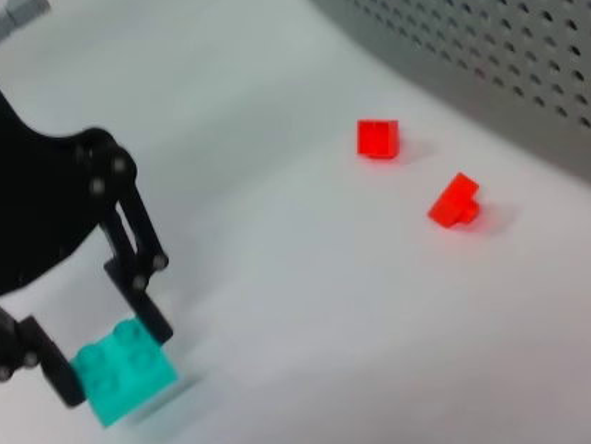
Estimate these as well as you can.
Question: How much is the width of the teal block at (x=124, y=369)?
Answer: 3.1 cm.

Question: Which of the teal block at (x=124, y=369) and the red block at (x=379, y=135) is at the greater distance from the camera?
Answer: The red block.

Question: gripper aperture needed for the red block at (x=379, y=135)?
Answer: 1.8 cm.

